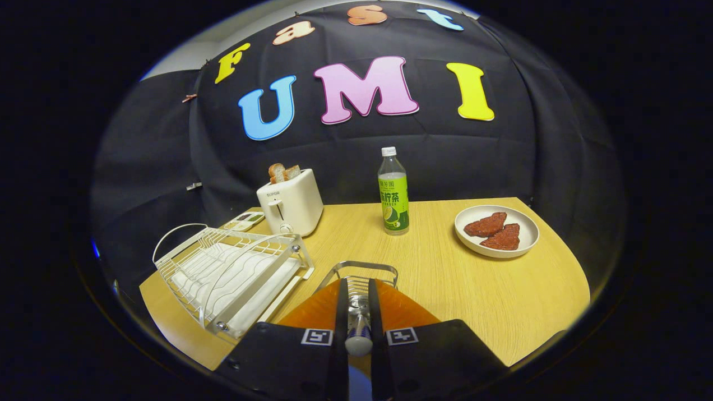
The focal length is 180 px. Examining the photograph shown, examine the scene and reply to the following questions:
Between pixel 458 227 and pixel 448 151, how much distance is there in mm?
354

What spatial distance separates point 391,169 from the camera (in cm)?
35.2

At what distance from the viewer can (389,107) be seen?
54.1 centimetres

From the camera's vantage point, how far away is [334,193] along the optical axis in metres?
0.704

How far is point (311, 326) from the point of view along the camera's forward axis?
7.1 cm

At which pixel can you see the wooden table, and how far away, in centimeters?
(501,296), 16.2 centimeters

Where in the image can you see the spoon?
(359, 324)

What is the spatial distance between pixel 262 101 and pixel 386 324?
0.886 m

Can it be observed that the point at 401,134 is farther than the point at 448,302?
Yes

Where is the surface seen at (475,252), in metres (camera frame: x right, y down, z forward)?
(0.218, 0.108, 0.274)

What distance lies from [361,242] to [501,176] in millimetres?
609

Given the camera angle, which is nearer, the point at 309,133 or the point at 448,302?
the point at 448,302

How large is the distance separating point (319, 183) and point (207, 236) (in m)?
0.471

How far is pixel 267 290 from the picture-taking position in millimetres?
258

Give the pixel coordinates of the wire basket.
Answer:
(360, 272)

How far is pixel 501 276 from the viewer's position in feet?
0.644

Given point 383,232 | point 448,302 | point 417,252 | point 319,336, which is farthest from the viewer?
point 383,232

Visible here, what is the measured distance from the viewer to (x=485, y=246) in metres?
0.261

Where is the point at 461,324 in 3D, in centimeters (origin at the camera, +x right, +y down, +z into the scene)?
(5.0, 6.7, 5.6)

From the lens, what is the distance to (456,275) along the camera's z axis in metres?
0.238
